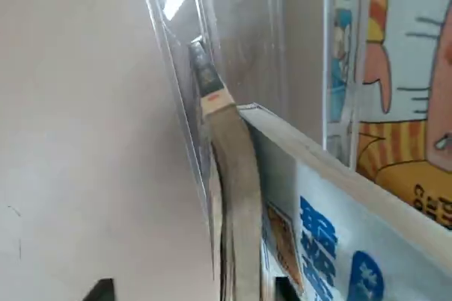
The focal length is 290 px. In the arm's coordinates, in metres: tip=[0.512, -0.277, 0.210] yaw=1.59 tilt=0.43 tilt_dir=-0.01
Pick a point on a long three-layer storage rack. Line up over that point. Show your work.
Long three-layer storage rack: at (189, 96)
Spot straight below the gripper: (208, 134)
Offset right in the image ~ -0.019 m
Offset up in the image ~ 0.044 m
Image right, in the arm's axes = (cos(yaw), sin(yaw)) = (cos(1.59), sin(1.59)) = (-0.019, 1.000)
Image up, in the arm's axes = (-sin(yaw), cos(yaw)) = (-1.000, -0.019)
Move = offset right * image right + offset up * image up = -0.019 * (-0.019, 1.000) + 0.044 * (-1.000, -0.019) = (-0.044, -0.020) m
New position = tip + move = (0.512, -0.277) + (-0.044, -0.020) = (0.468, -0.297) m
Distance to move = sqrt((-0.044)**2 + (-0.020)**2) = 0.048 m
Lined up before moving (within 0.02 m)? 0.048 >= 0.02, so no
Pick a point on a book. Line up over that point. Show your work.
Book: at (235, 246)
Spot straight below the gripper: (208, 134)
Offset right in the image ~ 0.020 m
Offset up in the image ~ 0.019 m, ignoring height (the point only appears below the landing spot because of the viewpoint)
Image right, in the arm's axes = (cos(yaw), sin(yaw)) = (cos(1.59), sin(1.59)) = (-0.019, 1.000)
Image up, in the arm's axes = (-sin(yaw), cos(yaw)) = (-1.000, -0.019)
Move = offset right * image right + offset up * image up = 0.020 * (-0.019, 1.000) + 0.019 * (-1.000, -0.019) = (-0.019, 0.020) m
New position = tip + move = (0.512, -0.277) + (-0.019, 0.020) = (0.493, -0.257) m
Distance to move = sqrt((-0.019)**2 + 0.020**2) = 0.028 m
Lined up before moving (within 0.02 m)? 0.028 >= 0.02, so no
